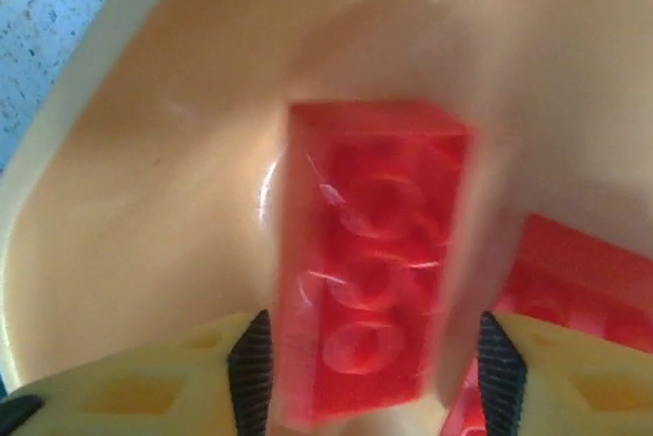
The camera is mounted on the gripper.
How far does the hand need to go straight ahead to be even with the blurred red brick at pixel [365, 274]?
12 mm.
